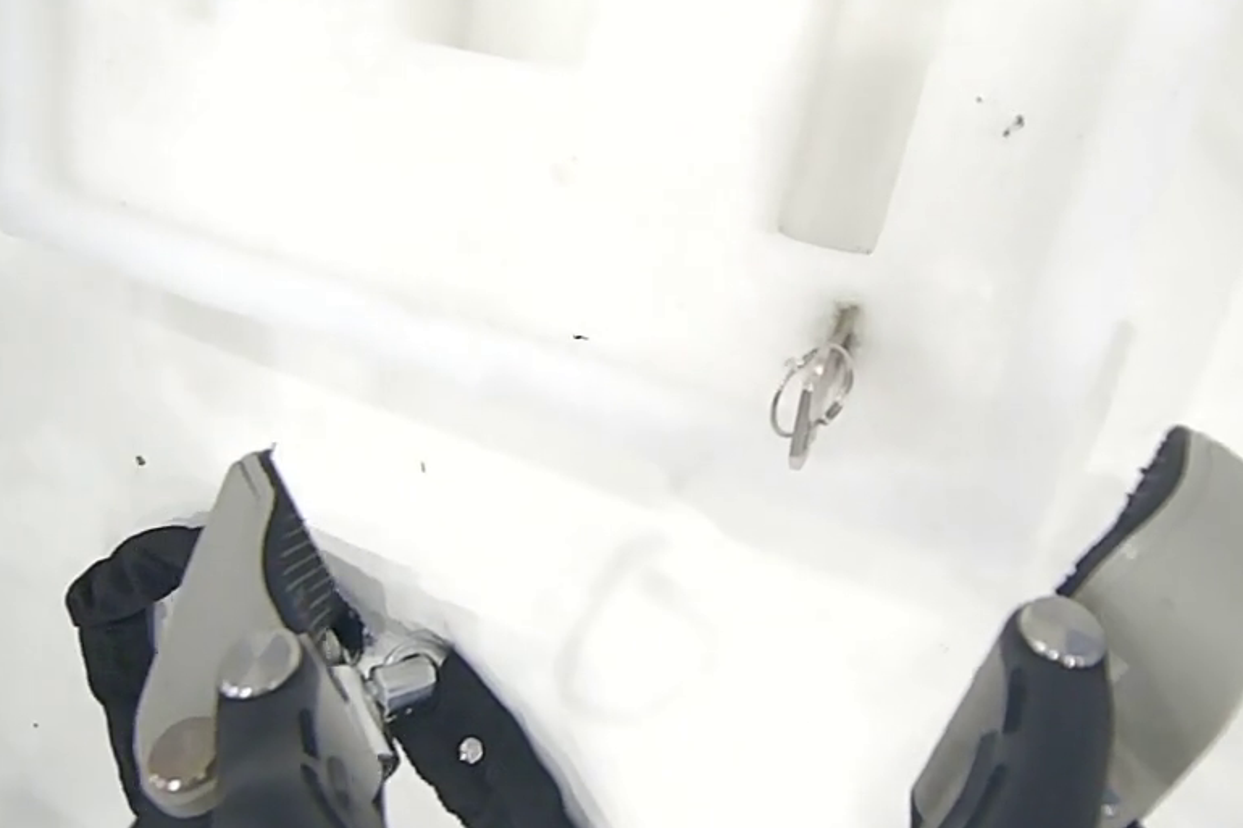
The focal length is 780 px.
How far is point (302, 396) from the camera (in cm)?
25.9
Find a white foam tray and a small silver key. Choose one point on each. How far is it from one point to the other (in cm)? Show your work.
White foam tray: at (359, 241), depth ≈ 19.3 cm
Small silver key: at (816, 381), depth ≈ 15.9 cm
Gap across the image ≈ 11.4 cm
Depth gap = 19.3 - 15.9 = 3.4 cm
Total distance = sqrt(gap across the image^2 + depth gap^2) = sqrt(11.4^2 + 3.4^2) = 11.9 cm
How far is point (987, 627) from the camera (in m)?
0.199
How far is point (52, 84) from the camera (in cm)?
22.0
